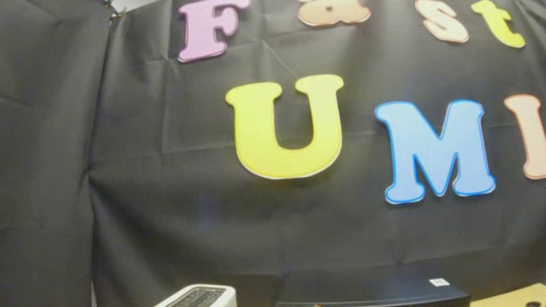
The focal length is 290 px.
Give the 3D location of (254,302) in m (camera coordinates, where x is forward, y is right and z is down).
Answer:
(0.738, -0.042, 0.493)

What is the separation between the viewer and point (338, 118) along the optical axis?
814mm

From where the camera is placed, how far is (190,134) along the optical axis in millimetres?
878

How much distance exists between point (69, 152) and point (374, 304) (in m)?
0.94

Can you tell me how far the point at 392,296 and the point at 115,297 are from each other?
34.42 inches

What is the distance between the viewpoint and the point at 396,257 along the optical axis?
27.34 inches

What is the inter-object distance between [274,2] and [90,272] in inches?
50.44

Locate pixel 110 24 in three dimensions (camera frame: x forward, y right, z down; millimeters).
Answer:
(1102, -737, -736)

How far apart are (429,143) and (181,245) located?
807 mm

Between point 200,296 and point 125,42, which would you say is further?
point 125,42

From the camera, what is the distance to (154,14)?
3.560ft

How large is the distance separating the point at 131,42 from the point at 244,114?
69.2cm

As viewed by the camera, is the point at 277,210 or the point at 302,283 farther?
the point at 277,210

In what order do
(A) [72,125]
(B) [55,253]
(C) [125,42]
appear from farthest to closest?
(C) [125,42]
(A) [72,125]
(B) [55,253]

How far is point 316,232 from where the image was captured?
2.462 feet

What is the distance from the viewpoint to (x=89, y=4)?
0.98 metres

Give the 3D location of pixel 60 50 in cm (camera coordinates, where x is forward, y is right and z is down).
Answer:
(78.9, -74.9, -46.9)

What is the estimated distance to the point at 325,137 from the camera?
2.619ft

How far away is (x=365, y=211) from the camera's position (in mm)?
741

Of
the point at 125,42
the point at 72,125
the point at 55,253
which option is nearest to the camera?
the point at 55,253

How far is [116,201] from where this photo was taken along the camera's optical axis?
82.5 centimetres

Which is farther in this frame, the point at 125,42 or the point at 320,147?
the point at 125,42

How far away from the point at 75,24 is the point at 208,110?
2.463 ft
